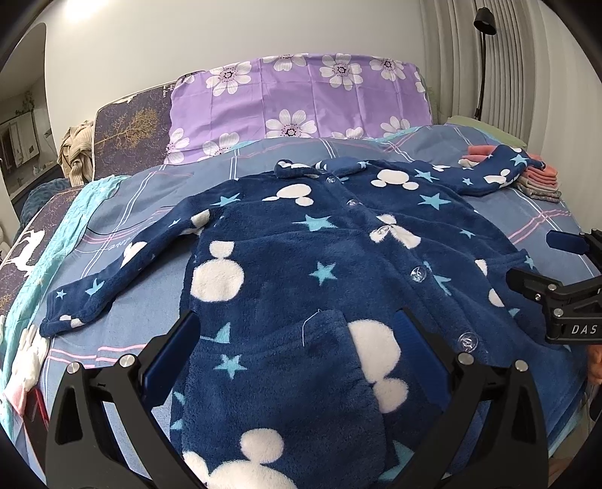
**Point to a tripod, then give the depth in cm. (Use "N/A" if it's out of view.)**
N/A

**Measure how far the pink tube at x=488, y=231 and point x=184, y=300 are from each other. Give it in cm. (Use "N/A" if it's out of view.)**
N/A

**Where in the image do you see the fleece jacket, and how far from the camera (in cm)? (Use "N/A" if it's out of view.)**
x=320, y=271, 22.7 centimeters

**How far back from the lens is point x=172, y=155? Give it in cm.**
89.9 centimeters

